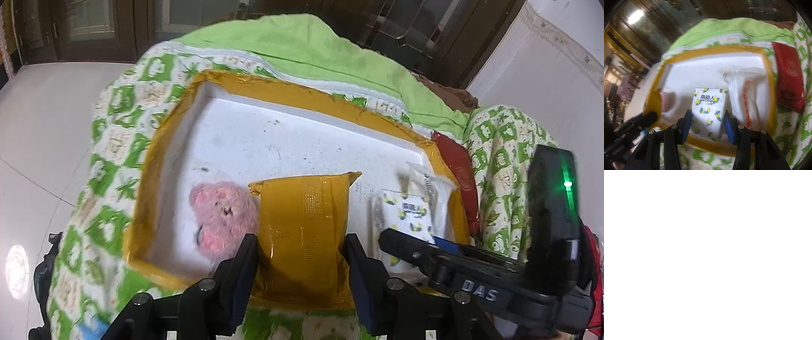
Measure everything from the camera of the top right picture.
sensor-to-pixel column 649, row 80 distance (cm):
165
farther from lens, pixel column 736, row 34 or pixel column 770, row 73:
pixel column 736, row 34
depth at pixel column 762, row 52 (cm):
12
